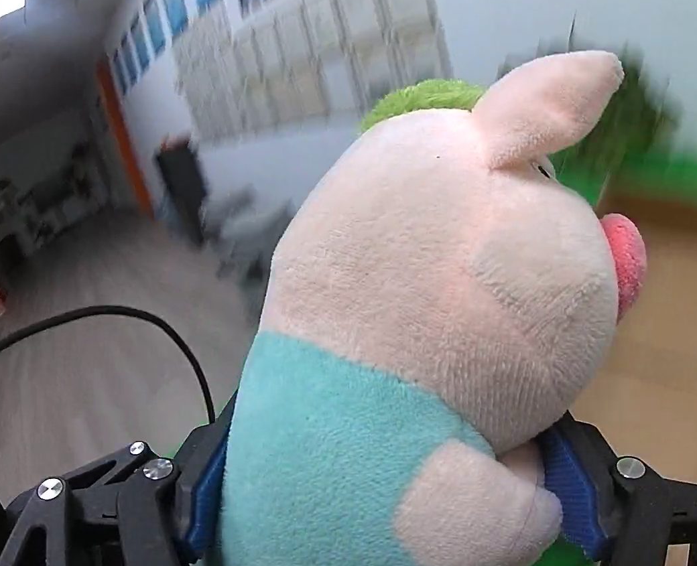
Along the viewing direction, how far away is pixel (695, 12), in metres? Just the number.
0.680
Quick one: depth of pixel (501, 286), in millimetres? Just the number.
72
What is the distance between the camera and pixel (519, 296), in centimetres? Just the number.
7.2
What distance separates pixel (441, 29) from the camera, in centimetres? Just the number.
144.0
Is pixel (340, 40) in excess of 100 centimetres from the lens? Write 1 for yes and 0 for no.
1
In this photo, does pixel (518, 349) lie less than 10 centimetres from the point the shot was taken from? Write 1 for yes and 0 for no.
1
